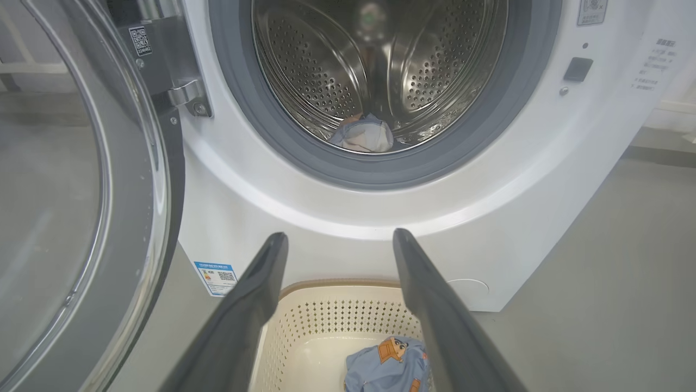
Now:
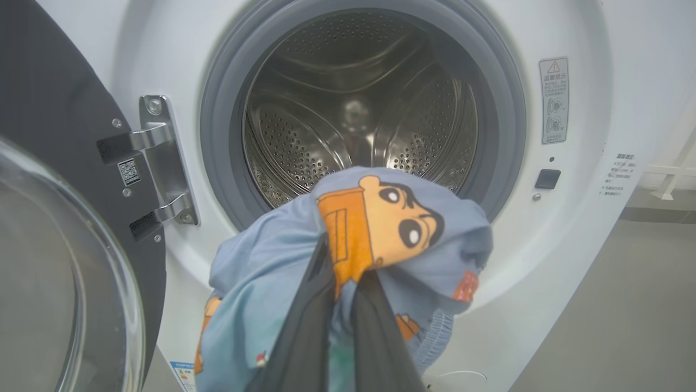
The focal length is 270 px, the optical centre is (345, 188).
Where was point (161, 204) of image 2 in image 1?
[173, 86]
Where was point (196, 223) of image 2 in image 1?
[209, 115]
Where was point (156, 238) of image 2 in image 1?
[173, 120]
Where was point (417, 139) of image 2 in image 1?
[438, 51]
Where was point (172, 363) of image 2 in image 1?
[195, 264]
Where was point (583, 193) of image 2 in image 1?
[614, 85]
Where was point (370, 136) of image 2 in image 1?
[386, 46]
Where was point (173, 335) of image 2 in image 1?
[196, 230]
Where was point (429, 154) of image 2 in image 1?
[450, 70]
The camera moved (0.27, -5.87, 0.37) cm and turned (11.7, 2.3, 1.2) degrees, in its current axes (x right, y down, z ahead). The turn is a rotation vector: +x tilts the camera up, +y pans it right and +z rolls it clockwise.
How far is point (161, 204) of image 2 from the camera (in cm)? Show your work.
Match in image 1: (173, 86)
Lens distortion: small
Corrected for the turn = (173, 86) rotated by (-11.7, -2.3, -1.2) degrees = (165, 147)
Parallax in y = 147 - 204 = -57 px
Pixels from centre = 147 - 188 = -41 px
Depth = (focal length × move down - pixels from centre × move ahead) / parallax = (270 × (-5.87) - (-41) × 0.37) / (-57) = (-1584.9 - (-15.17)) / (-57) = -1569.73 / (-57) = 27.5 cm
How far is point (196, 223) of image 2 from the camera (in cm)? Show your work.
Match in image 1: (209, 115)
Lens distortion: small
Corrected for the turn = (209, 115) rotated by (-11.7, -2.3, -1.2) degrees = (199, 174)
Parallax in y = 174 - 223 = -49 px
Pixels from centre = 174 - 188 = -14 px
Depth = (focal length × move down - pixels from centre × move ahead) / parallax = (270 × (-5.87) - (-14) × 0.37) / (-49) = (-1584.9 - (-5.18)) / (-49) = -1579.72 / (-49) = 32.2 cm
